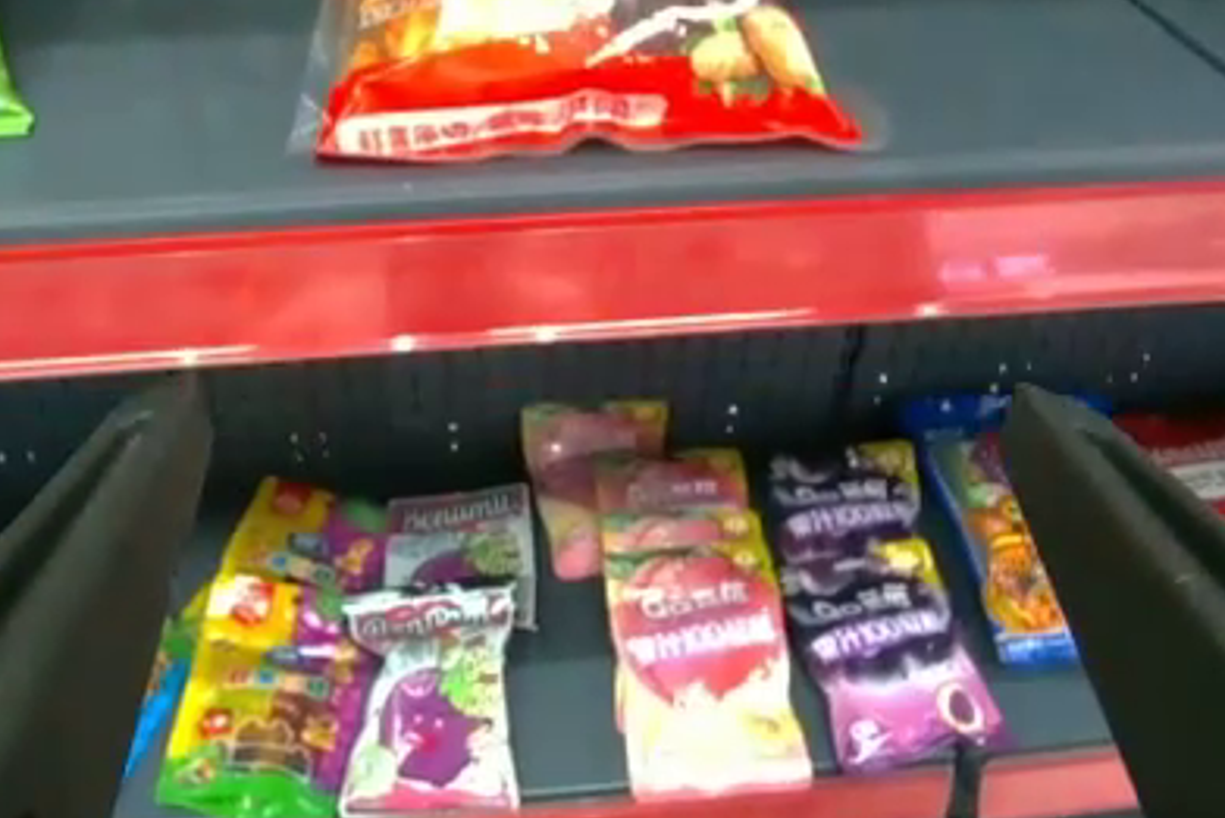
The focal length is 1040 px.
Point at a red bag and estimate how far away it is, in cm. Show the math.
Location: (584, 7)
Endpoints: (333, 21), (797, 21)
Span in the image = 797 - 333 = 464 px
Actual span: about 15.2 cm
Distance from the camera = focal length * actual span / span in the image = 1040 * 15.2 / 464 = 34.1 cm
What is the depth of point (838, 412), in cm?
80.3
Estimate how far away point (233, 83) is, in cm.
37.8
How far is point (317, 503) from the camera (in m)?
0.762
